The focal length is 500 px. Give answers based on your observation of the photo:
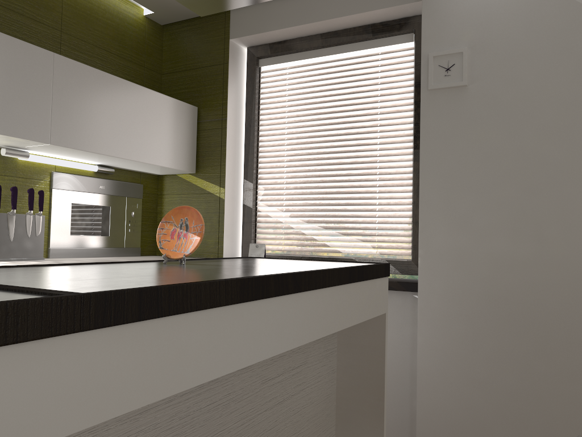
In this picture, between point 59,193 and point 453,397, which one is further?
point 59,193

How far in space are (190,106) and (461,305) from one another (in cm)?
202

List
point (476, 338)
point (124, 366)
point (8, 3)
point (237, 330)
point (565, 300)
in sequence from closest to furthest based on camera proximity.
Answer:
1. point (124, 366)
2. point (237, 330)
3. point (565, 300)
4. point (476, 338)
5. point (8, 3)

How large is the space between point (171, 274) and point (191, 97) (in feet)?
7.78

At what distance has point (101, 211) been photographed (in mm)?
2998

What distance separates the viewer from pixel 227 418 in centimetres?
139

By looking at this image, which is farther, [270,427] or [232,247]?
[232,247]

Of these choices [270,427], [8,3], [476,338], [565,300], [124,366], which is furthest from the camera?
[8,3]

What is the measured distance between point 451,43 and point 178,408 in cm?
208

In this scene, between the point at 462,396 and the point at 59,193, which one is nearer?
the point at 462,396

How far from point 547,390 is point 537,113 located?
121 cm

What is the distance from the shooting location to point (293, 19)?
3.00m

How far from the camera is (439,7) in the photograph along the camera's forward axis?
2480mm

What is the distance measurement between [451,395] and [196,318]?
1.81 meters

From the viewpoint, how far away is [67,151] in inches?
99.0

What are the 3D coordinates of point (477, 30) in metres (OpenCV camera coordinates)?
(0.88, -0.89, 2.39)

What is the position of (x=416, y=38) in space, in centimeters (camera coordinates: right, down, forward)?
(70, -100, 280)

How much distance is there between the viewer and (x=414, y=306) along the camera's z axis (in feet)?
8.47

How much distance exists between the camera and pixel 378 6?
275 cm

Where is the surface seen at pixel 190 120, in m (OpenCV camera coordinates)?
(-0.64, -0.63, 3.22)

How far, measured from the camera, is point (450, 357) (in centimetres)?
238

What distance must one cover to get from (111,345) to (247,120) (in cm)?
267

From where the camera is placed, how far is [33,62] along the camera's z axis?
226 centimetres
